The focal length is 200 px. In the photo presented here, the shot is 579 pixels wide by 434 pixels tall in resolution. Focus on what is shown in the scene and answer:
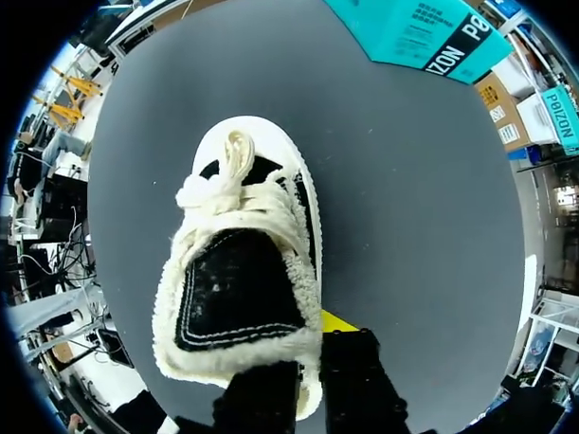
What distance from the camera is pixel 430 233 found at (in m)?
0.170

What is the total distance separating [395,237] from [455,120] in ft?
0.673

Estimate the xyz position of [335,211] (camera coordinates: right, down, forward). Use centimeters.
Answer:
(4.1, -0.5, 17.3)

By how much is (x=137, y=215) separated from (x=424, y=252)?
0.313 metres

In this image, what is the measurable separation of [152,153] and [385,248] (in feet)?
0.894

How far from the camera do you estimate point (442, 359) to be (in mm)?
153

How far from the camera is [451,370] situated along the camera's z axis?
0.149 metres

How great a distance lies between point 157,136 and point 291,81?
0.167 meters

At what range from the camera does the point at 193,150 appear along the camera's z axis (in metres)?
0.182

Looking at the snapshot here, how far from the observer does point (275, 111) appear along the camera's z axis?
0.602ft

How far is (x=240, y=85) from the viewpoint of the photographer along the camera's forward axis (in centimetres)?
18.8

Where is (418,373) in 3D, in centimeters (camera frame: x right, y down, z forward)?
(16.1, 19.8, 15.3)

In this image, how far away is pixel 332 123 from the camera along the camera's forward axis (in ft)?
0.594

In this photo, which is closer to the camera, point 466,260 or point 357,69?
point 466,260

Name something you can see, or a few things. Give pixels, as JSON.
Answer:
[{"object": "fleece-lined tongue", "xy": [240, 287]}]

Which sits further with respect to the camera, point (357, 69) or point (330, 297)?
point (357, 69)

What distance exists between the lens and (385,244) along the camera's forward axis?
0.170 m
